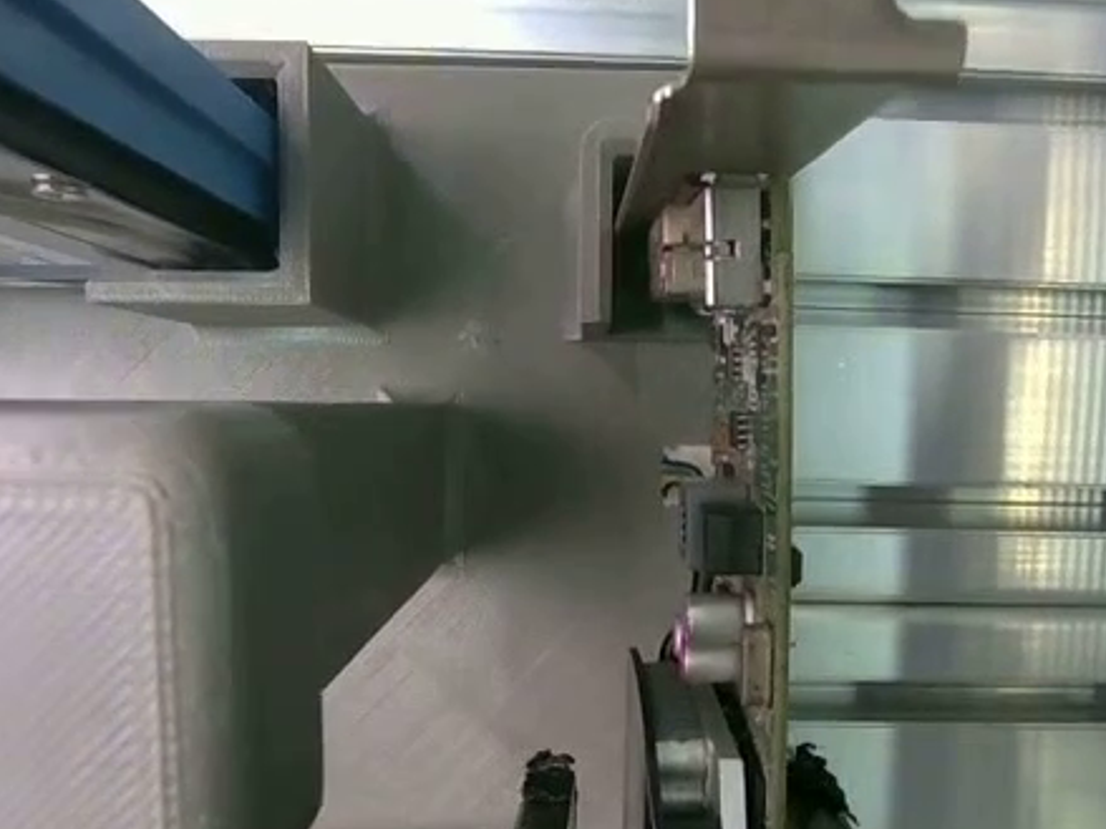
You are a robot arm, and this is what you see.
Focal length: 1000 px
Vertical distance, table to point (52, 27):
96 mm
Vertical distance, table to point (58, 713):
142 mm
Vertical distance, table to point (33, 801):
142 mm
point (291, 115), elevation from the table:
40 mm
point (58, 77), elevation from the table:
94 mm
